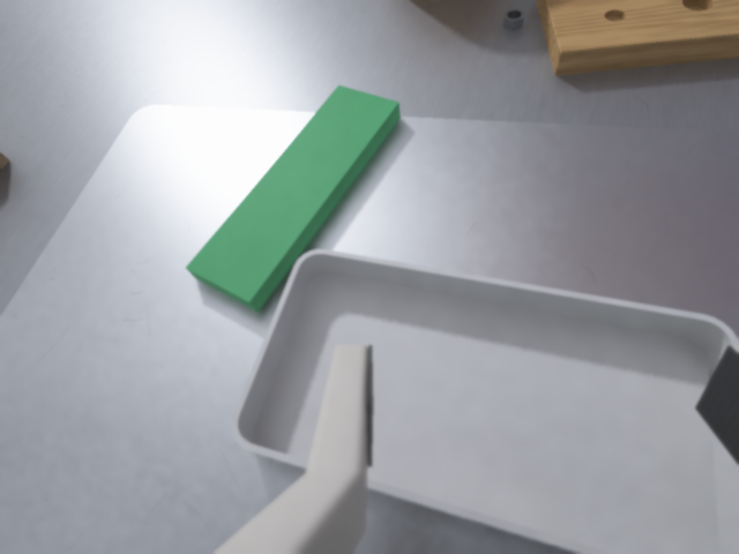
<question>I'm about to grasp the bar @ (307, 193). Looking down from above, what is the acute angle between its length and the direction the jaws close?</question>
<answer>Around 60 deg.</answer>
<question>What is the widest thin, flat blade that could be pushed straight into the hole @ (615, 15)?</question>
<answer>Around 1 cm.</answer>
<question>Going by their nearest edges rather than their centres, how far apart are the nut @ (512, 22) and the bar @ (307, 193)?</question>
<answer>Around 8 cm.</answer>
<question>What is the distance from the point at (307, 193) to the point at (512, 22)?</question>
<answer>Around 14 cm.</answer>
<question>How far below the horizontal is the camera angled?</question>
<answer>Around 60 deg.</answer>
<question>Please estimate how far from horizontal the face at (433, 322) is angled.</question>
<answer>Around 0 deg.</answer>
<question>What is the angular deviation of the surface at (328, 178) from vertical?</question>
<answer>Around 90 deg.</answer>
